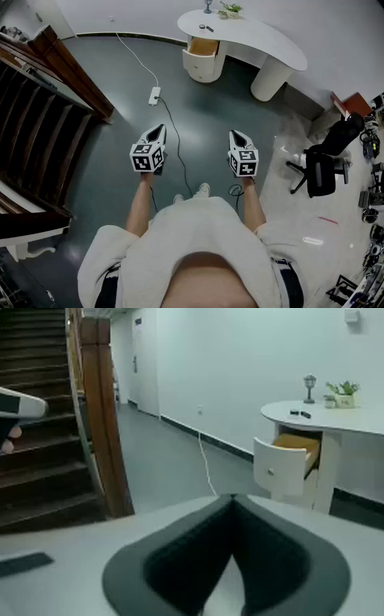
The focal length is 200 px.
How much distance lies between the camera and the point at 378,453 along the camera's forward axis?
104.3 centimetres

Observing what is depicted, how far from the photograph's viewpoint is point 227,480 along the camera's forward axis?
1905 mm

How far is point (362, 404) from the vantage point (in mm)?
1010

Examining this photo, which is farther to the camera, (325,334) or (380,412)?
(325,334)

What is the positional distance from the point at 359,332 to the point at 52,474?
2404mm

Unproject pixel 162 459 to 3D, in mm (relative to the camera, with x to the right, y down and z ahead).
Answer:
(-320, -17, 2333)

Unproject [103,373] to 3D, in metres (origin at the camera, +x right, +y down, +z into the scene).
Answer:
(-0.533, -0.478, 1.117)

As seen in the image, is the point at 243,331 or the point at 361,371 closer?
the point at 361,371

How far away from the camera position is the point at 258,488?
5.722 feet

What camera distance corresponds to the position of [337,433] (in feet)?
2.999

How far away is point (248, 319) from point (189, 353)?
1.071 metres

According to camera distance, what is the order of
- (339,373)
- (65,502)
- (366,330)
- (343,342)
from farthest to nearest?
(65,502), (339,373), (343,342), (366,330)

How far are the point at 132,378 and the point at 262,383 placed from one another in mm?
3529

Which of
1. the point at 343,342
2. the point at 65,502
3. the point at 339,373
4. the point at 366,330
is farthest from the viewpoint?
the point at 65,502

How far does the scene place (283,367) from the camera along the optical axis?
4.603 feet

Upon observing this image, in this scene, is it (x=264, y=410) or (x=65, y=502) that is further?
(x=65, y=502)

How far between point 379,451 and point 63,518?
2.176m

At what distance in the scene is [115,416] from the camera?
125.7cm

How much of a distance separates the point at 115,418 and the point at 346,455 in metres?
1.587

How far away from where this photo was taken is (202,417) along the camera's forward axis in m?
2.620

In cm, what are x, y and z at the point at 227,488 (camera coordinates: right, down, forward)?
(30.1, 23.3, 179.6)

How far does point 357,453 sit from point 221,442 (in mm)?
1512

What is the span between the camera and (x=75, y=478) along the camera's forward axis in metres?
1.718
